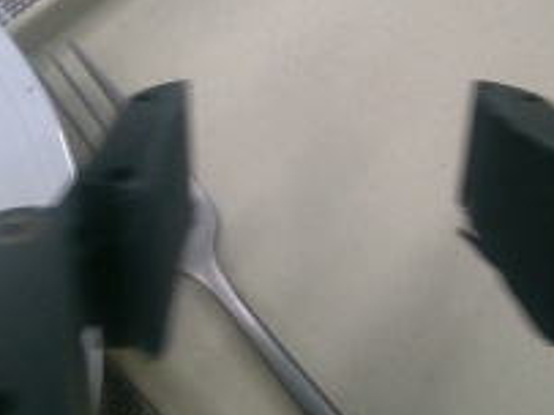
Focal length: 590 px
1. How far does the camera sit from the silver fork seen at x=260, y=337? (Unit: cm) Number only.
14.6
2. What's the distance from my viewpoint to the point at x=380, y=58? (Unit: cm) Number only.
16.3
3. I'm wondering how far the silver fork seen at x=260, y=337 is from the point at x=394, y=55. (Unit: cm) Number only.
8.4
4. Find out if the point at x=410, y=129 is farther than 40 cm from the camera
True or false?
false
